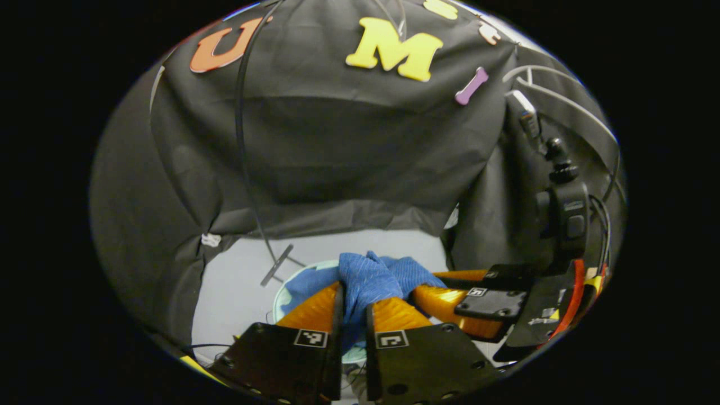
Find out if the surface at (419,319) is farther than 6 cm from the camera

yes

Camera-to-surface at (402,210) range (cm)? Reply in plain English.

It's roughly 97.4 cm from the lens.

Which is further into the scene, the surface at (401,327) or the surface at (304,113)? Reply in plain English.

My answer is the surface at (304,113).

Of the two, the surface at (390,234) and the surface at (266,99), which is closest to the camera? Reply in plain English.

The surface at (266,99) is nearer.

What's the depth to the surface at (385,134) (cm)? Reply in plain English.

63.6 cm from the camera.

